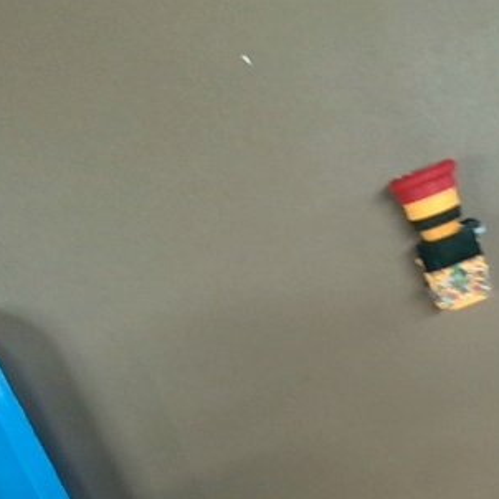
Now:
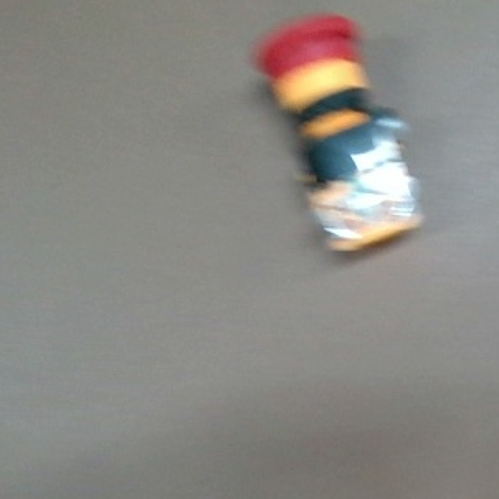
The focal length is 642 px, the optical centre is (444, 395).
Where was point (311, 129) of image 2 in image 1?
[426, 233]
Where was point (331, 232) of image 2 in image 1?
[439, 299]
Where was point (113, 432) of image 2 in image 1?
[280, 427]
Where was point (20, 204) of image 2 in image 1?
[217, 275]
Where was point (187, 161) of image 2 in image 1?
[332, 244]
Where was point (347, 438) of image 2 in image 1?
[438, 427]
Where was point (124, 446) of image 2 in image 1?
[288, 436]
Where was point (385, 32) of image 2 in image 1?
[467, 154]
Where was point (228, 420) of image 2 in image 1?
[358, 417]
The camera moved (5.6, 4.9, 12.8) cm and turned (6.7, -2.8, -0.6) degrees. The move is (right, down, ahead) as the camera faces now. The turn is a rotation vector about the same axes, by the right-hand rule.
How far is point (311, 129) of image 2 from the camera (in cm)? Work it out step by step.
Match in image 1: (426, 233)
Lens distortion: small
Corrected for the turn = (426, 233) rotated by (-6.7, 2.8, 0.6) degrees = (459, 311)
Parallax in y = 311 − 129 = 182 px
Pixels from centre = 311 − 395 = -84 px
Depth = (focal length × move down − pixels from centre × move ahead) ÷ parallax = (642 × 4.9 − (-84) × 12.8) ÷ 182 = (3145.8 − (-1075.2)) ÷ 182 = 4221 ÷ 182 = 23.2 cm
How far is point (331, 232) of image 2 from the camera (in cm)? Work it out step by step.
Match in image 1: (439, 299)
Lens distortion: small
Corrected for the turn = (439, 299) rotated by (-6.7, 2.8, 0.6) degrees = (471, 375)
Parallax in y = 375 − 232 = 143 px
Pixels from centre = 375 − 395 = -20 px
Depth = (focal length × move down − pixels from centre × move ahead) ÷ parallax = (642 × 4.9 − (-20) × 12.8) ÷ 143 = (3145.8 − (-256)) ÷ 143 = 3401.8 ÷ 143 = 23.8 cm
